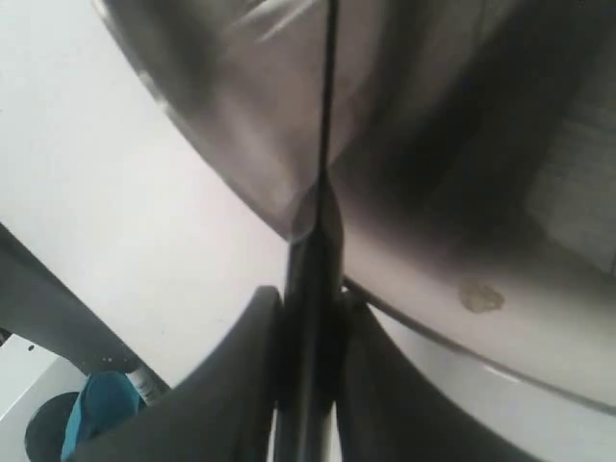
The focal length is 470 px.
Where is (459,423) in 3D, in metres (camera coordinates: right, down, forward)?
(0.020, 0.028, 0.063)

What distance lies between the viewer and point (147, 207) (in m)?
0.15

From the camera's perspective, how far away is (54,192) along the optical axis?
167 millimetres

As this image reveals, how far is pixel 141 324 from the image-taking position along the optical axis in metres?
0.19

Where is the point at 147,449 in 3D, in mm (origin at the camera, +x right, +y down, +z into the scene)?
(-20, 30, 61)

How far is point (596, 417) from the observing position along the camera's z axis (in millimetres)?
122

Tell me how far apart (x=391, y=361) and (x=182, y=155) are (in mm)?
82

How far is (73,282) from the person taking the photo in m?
0.19

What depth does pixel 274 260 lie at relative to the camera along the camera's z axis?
0.14 metres

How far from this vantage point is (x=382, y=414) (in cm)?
6.7

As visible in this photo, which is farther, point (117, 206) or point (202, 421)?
point (117, 206)

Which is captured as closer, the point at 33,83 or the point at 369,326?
the point at 369,326

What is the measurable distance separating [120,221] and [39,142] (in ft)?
0.12

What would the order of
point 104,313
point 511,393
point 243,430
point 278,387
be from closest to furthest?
point 243,430, point 278,387, point 511,393, point 104,313

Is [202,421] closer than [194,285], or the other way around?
[202,421]

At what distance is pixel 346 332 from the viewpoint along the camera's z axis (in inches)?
4.00

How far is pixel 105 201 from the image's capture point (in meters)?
0.16

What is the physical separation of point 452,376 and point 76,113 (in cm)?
13.5

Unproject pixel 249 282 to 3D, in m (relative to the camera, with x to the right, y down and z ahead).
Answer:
(-0.018, 0.023, 0.150)

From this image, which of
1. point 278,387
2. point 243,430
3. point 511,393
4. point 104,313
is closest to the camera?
point 243,430

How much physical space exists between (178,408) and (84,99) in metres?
0.10
